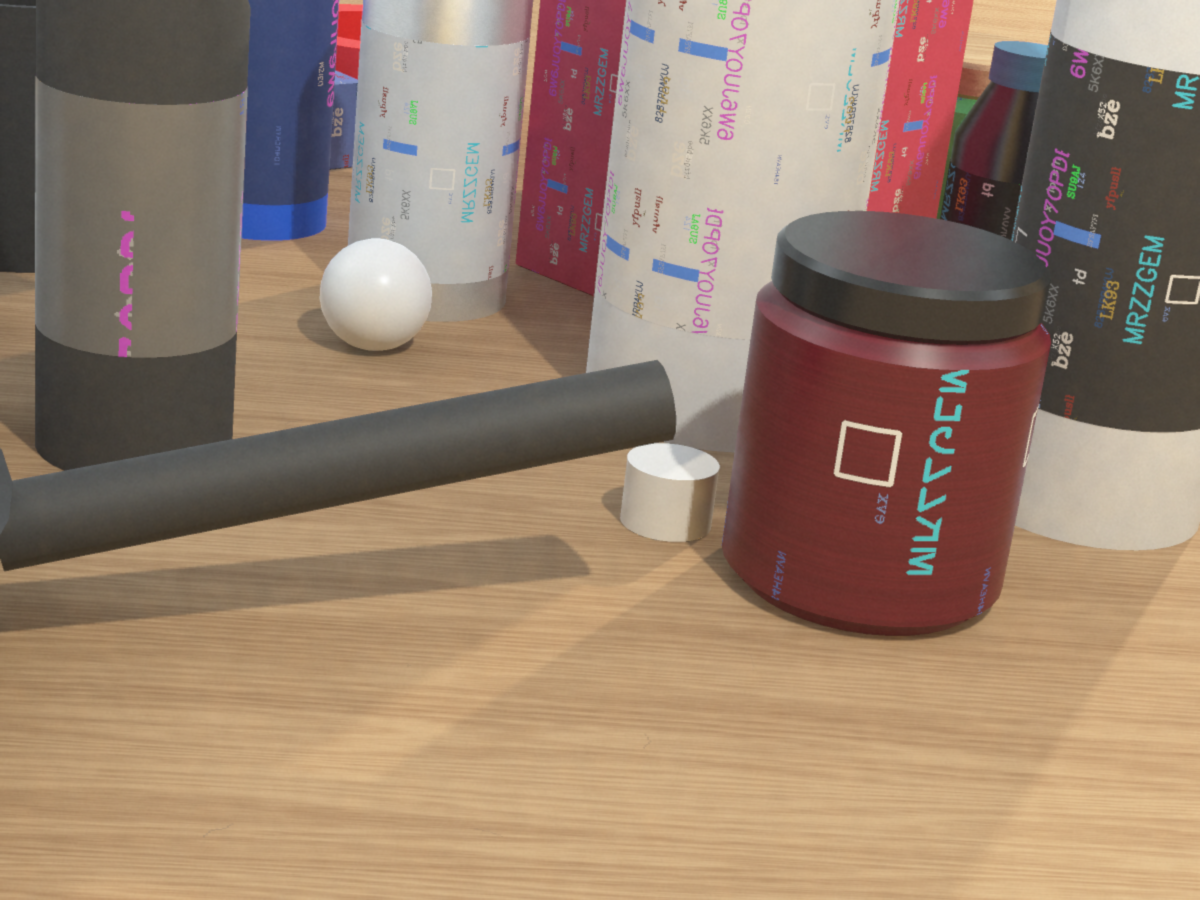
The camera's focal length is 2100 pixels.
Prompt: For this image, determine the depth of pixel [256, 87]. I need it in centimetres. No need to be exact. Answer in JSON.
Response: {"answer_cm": 83}

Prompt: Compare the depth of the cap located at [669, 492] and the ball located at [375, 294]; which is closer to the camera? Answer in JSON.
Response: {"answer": "cap"}

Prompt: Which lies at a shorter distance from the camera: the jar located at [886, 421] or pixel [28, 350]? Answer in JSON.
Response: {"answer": "jar located at [886, 421]"}

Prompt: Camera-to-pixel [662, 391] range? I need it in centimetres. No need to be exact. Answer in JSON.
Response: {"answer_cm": 54}

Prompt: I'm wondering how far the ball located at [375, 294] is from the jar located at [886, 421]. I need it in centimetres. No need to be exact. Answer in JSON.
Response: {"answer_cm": 24}

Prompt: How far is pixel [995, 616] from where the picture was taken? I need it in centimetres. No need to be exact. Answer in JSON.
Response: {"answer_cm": 60}

